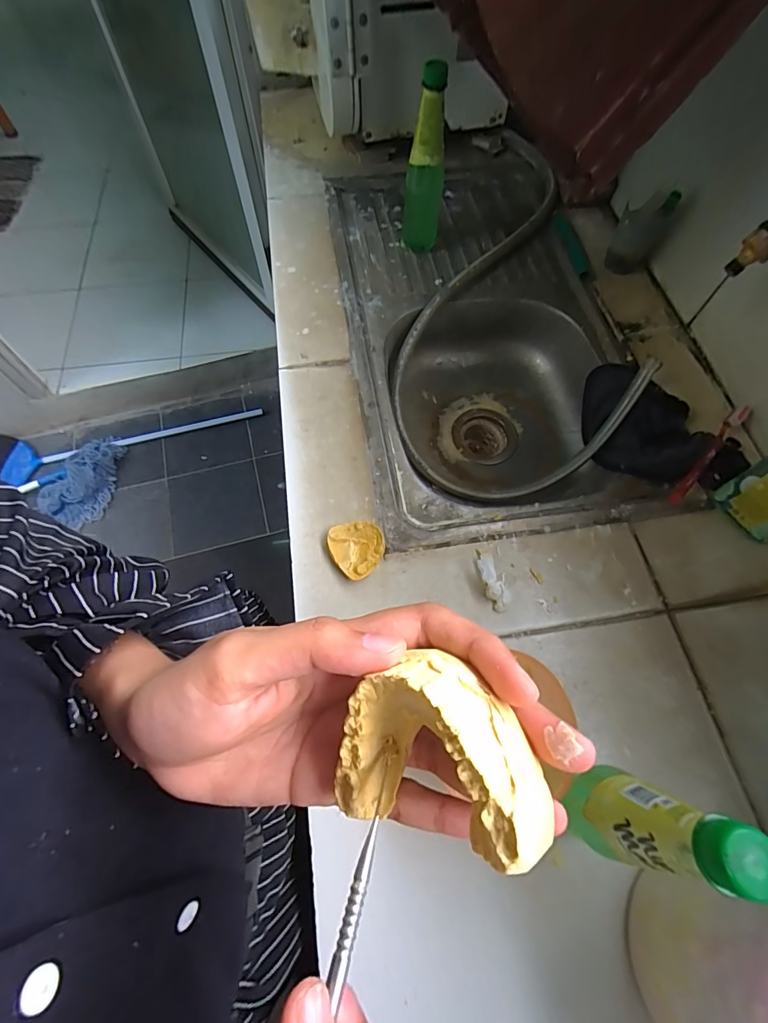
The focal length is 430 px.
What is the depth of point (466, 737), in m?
0.115
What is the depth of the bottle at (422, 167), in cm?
63.2
